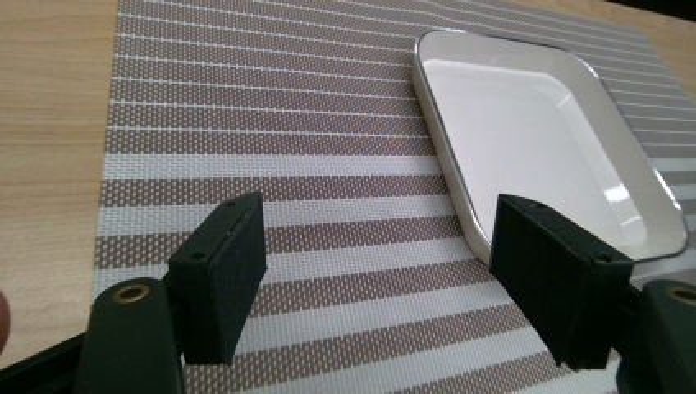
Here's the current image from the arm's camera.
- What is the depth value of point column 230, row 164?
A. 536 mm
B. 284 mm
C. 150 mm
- C.
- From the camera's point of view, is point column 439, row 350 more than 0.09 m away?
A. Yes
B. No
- A.
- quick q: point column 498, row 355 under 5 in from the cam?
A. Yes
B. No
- B.
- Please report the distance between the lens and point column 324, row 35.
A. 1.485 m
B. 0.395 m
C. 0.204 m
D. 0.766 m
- C.
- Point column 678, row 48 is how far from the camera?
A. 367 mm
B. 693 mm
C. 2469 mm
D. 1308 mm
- A.
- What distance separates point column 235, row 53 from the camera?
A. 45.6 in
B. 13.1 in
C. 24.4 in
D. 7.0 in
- D.
